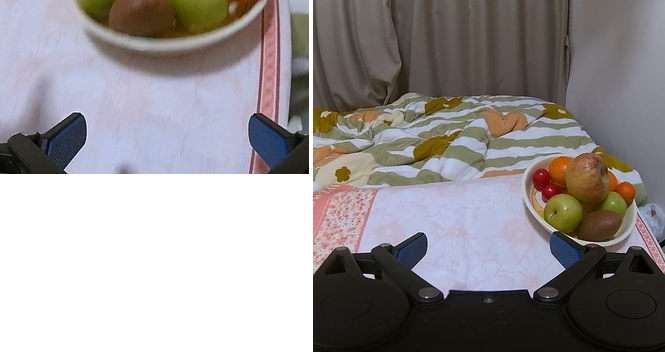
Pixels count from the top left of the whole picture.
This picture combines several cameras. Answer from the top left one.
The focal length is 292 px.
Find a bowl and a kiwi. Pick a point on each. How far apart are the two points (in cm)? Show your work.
Bowl: at (217, 36), depth ~ 22.0 cm
Kiwi: at (142, 15), depth ~ 21.4 cm
Difference in the image plane ~ 5.9 cm
Depth difference = 22.0 - 21.4 = 0.6 cm
Distance = sqrt(difference in the image plane**2 + depth difference**2) = sqrt(5.9**2 + 0.6**2) = 5.9 cm
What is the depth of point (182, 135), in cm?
20.5
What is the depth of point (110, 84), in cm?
23.8
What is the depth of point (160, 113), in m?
0.219
